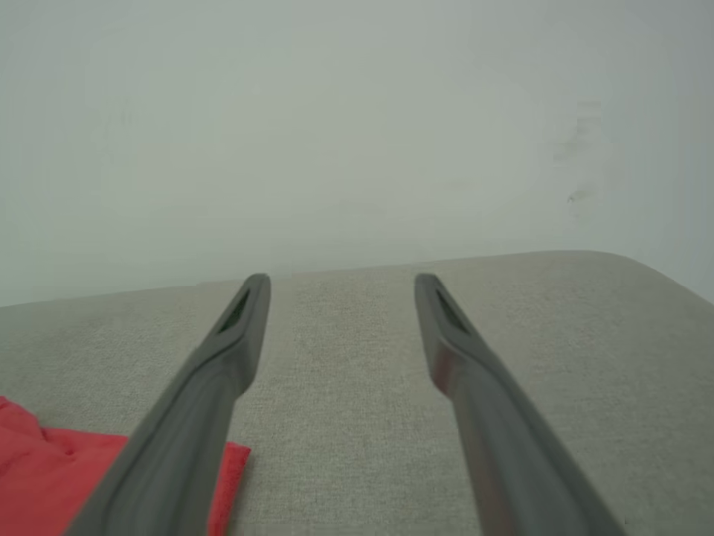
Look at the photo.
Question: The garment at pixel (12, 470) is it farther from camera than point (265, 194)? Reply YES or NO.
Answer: NO.

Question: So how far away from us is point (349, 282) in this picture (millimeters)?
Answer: 459 mm.

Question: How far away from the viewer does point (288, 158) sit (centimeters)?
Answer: 61.9 cm.

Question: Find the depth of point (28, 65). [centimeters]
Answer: 56.6 cm.

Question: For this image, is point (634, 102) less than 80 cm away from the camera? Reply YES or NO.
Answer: YES.

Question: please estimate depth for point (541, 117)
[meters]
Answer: 0.585 m.

